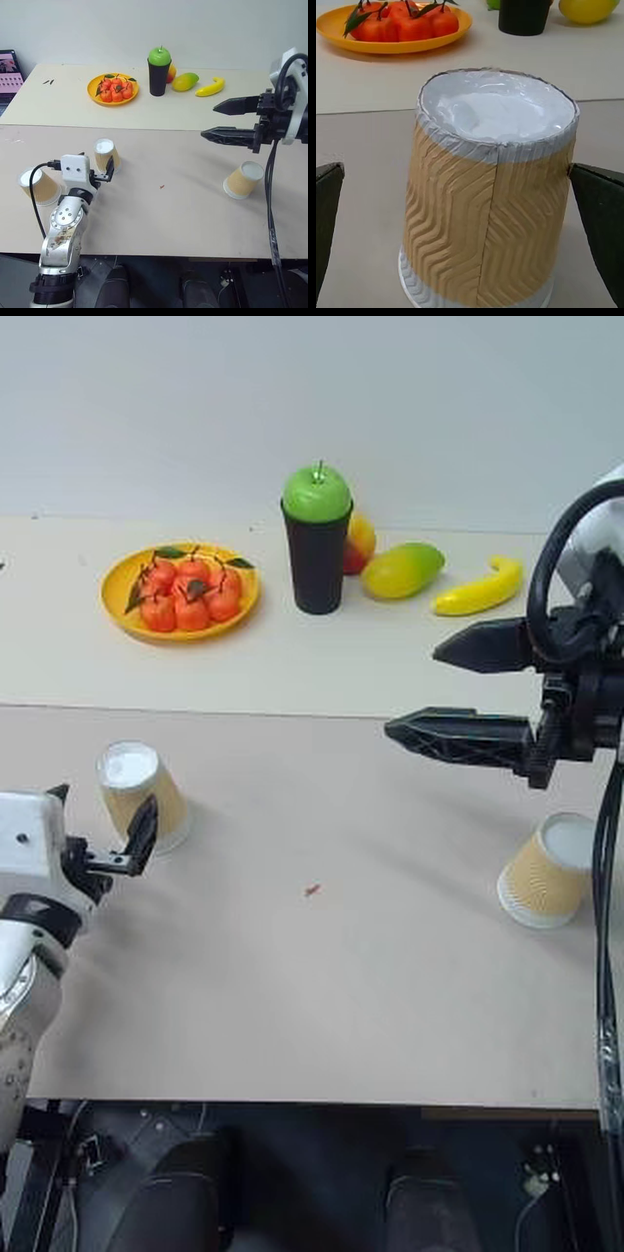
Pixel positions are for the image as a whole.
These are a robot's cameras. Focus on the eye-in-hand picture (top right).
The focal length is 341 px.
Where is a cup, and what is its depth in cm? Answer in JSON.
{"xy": [486, 205], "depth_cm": 10.4}
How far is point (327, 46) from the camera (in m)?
0.406
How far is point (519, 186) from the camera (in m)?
0.101
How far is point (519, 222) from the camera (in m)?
0.107
